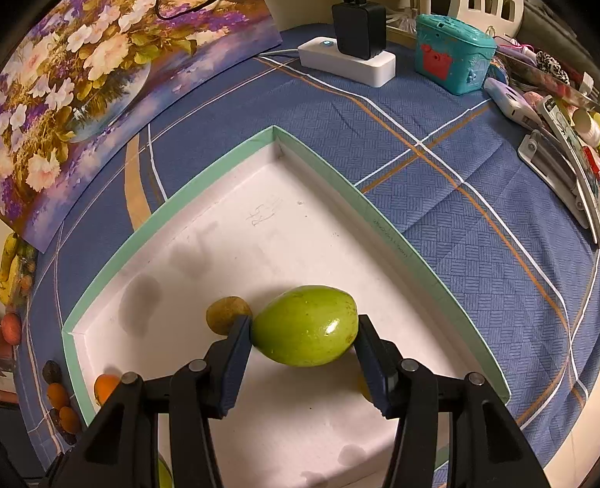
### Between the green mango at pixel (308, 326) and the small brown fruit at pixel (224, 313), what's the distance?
5.6cm

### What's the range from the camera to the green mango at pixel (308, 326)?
9.4cm

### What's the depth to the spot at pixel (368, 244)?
14.2cm

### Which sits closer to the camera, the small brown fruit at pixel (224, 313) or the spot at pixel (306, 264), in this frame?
the small brown fruit at pixel (224, 313)

